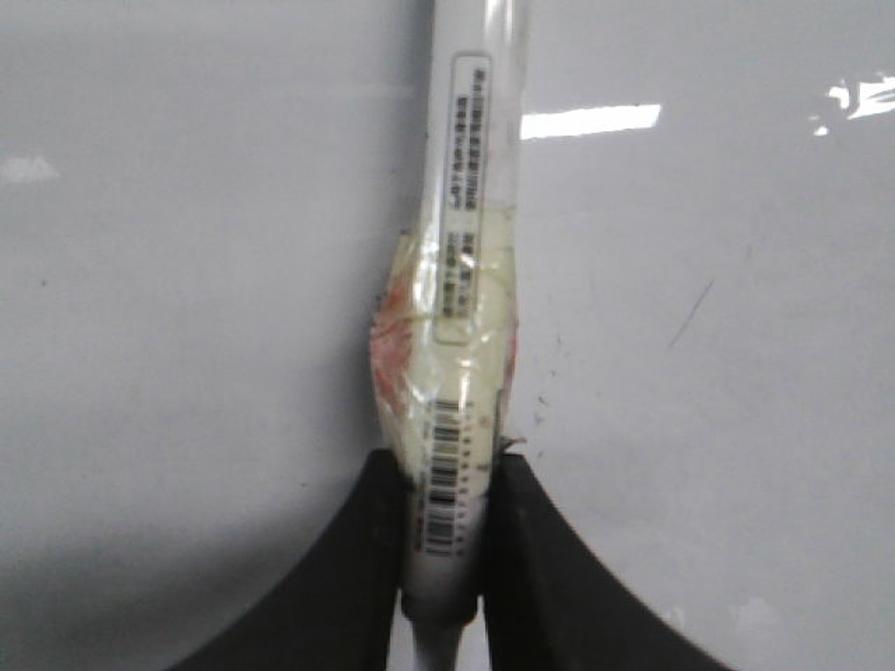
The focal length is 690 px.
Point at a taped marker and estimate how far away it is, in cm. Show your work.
Location: (452, 378)
Opposite edges: (379, 309), (516, 318)
Span in the image = sqrt((516 - 379)^2 + (318 - 309)^2) = 137 px
Real span: about 2.1 cm
Depth = focal length * real span / span in the image = 690 * 2.1 / 137 = 10.6 cm
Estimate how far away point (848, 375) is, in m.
0.155
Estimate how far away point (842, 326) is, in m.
0.152
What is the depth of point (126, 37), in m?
0.122
